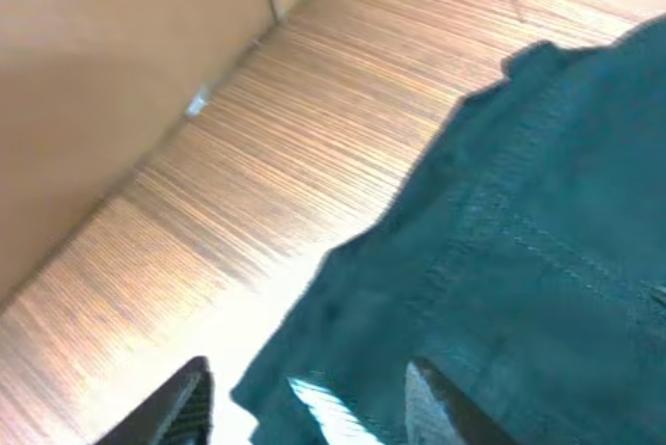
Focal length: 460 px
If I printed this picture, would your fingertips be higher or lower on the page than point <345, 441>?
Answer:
Higher
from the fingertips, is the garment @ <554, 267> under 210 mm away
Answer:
Yes
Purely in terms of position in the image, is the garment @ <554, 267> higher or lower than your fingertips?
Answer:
Higher
